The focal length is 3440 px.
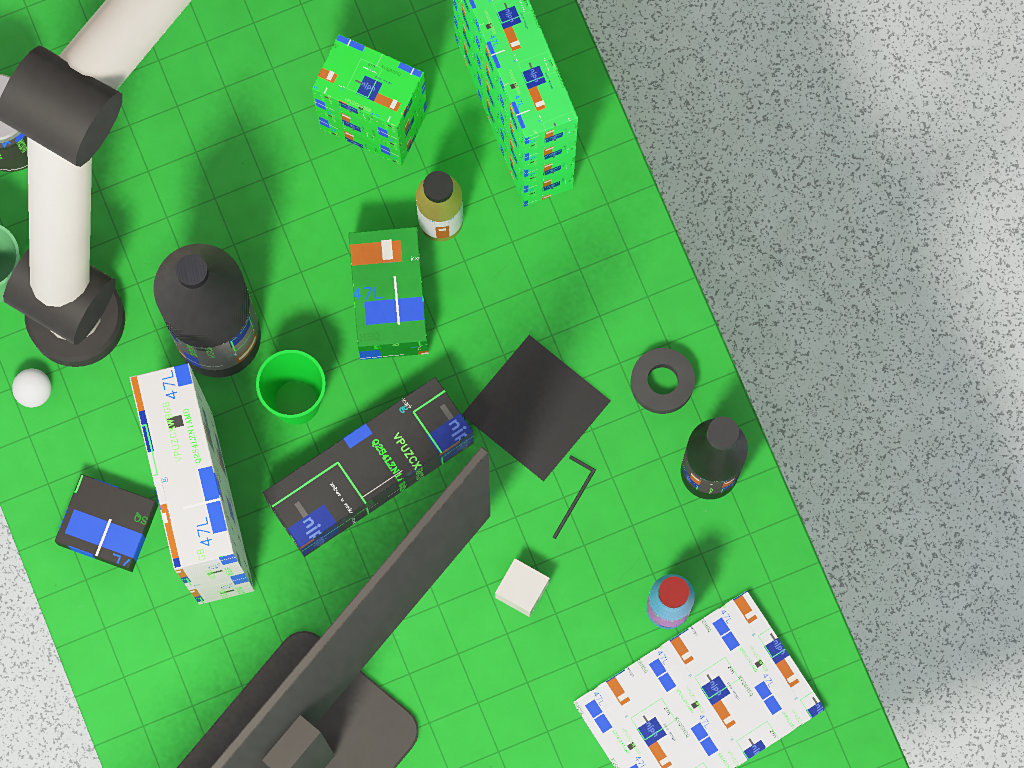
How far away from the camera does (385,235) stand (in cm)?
351.0

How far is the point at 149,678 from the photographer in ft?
11.460

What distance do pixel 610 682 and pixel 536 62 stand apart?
0.637 meters

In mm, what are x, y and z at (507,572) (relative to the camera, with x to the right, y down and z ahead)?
(-5, 191, 3473)

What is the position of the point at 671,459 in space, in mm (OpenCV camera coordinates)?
(164, 78, 3536)

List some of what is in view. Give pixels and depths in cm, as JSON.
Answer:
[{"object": "bottle", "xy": [439, 206], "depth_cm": 346.0}, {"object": "box", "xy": [520, 93], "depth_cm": 332.0}]

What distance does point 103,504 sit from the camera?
3495mm

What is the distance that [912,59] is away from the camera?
4305mm

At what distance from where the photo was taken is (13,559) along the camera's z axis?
4.185m

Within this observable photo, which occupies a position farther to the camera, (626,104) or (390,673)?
(626,104)

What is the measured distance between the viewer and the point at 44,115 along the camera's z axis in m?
3.015

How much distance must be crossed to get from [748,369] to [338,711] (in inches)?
37.51

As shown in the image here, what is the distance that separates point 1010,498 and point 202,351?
47.95 inches

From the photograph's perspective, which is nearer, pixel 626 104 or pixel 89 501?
pixel 89 501

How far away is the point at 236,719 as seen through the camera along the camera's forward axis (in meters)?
3.475

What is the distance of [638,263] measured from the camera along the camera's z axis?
140.74 inches

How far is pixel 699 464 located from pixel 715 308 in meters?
0.880
